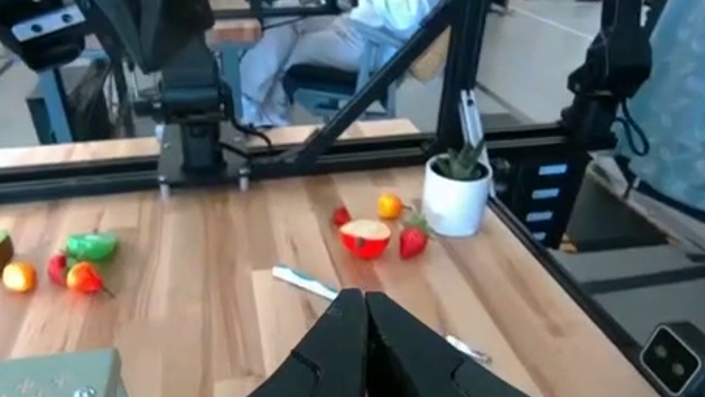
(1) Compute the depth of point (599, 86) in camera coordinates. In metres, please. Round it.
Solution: 0.79 metres
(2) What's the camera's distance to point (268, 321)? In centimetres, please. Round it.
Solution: 47 centimetres
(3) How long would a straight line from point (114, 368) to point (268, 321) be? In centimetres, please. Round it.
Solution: 24 centimetres
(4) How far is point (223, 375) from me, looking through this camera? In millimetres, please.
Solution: 412 millimetres
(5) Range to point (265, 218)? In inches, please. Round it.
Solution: 25 inches
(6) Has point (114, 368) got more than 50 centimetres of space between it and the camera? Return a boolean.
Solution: False
